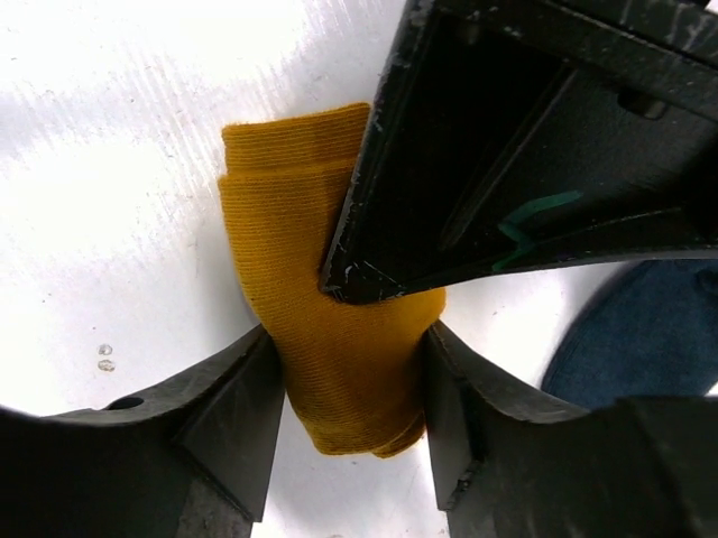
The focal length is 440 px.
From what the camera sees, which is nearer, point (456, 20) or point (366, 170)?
point (456, 20)

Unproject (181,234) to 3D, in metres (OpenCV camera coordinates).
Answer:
(-0.059, -0.010, 0.138)

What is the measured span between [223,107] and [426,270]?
0.270 feet

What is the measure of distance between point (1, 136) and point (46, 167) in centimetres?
1.3

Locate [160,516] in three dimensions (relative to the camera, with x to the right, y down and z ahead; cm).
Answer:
(-3.1, 3.7, 6.4)

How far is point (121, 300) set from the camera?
13.6cm

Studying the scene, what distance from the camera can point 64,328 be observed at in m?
0.133

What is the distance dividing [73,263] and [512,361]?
0.161 m

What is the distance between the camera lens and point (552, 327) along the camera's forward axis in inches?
7.24

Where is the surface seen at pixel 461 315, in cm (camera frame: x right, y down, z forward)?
(3.6, 1.9, 17.1)

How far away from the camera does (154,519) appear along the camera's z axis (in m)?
0.063

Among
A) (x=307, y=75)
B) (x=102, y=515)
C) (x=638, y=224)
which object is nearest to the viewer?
(x=102, y=515)

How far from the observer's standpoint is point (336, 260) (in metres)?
0.109

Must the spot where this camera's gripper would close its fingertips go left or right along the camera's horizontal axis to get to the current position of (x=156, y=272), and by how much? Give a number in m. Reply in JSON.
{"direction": "left", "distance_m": 0.061}

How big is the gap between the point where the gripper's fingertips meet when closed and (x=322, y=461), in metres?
0.058

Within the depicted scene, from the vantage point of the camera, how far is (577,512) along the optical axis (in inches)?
1.62

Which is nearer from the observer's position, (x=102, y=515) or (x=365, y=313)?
(x=102, y=515)

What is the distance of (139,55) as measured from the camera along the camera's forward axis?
0.414 feet

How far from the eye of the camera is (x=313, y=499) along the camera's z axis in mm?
167

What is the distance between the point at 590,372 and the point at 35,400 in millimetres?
202

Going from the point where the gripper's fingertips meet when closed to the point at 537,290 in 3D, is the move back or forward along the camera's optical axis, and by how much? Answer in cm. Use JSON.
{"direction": "forward", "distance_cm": 3.0}

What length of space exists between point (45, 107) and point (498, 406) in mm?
140

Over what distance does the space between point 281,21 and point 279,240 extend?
0.073 meters

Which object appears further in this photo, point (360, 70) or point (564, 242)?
point (360, 70)

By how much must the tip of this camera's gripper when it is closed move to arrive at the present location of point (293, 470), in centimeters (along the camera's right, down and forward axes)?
(-2.2, 5.7, 1.4)

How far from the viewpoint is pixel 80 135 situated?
0.412ft

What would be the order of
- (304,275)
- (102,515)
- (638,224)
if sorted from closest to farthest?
(102,515), (638,224), (304,275)
